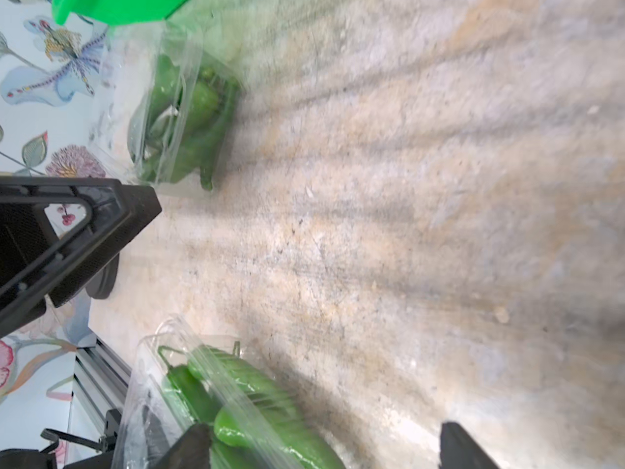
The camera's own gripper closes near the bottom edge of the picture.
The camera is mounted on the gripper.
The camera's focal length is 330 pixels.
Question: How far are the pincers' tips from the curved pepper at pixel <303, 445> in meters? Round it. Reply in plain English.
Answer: Distance from the fingertips to the curved pepper at pixel <303, 445>: 0.08 meters.

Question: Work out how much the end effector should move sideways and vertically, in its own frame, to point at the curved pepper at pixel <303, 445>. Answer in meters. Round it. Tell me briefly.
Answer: It's 0.01 meters left and 0.06 meters down.

